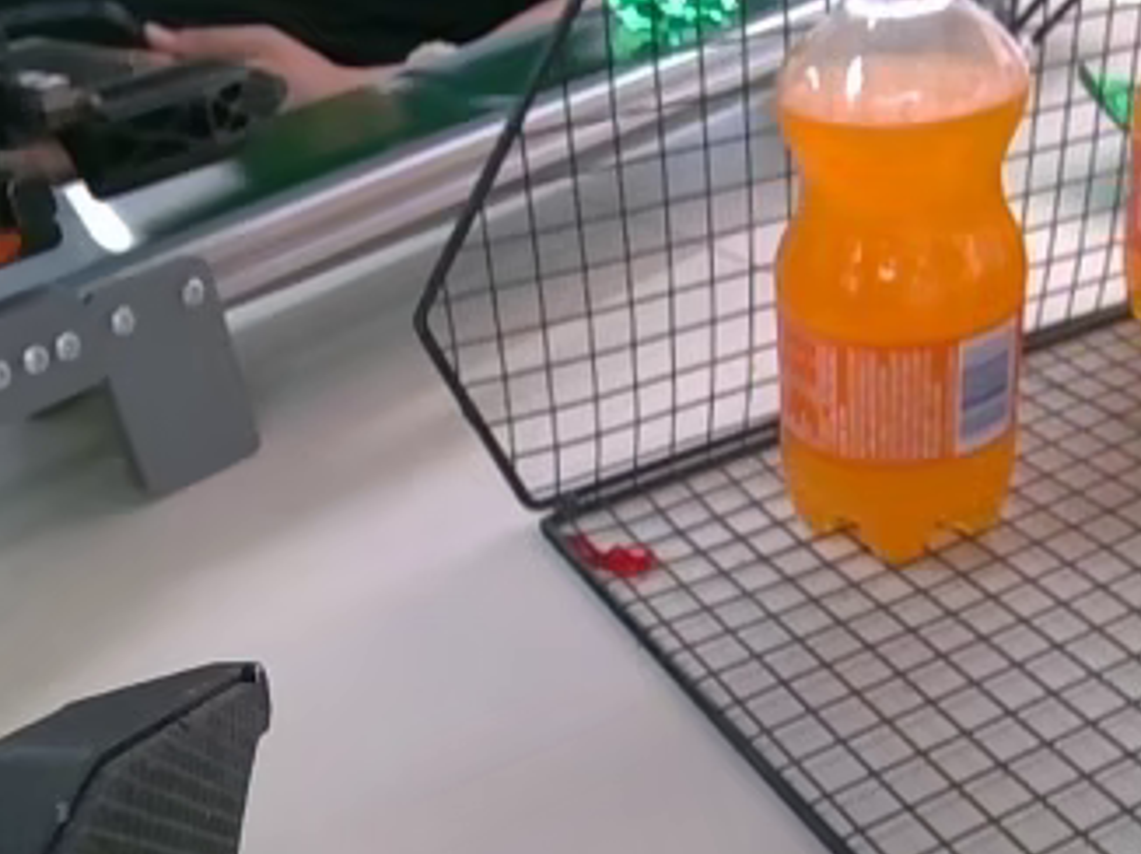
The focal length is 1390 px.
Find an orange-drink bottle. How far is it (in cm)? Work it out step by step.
Location: (904, 92)
Edges: (796, 217), (1013, 217)
Size in pixels = 1013 − 796 = 217 px
True size ≈ 5.0 cm
Depth = focal length × true size / size in pixels = 1390 × 5.0 / 217 = 32.0 cm
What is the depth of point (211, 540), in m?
0.408
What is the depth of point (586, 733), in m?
0.321
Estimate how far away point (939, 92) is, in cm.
30.0
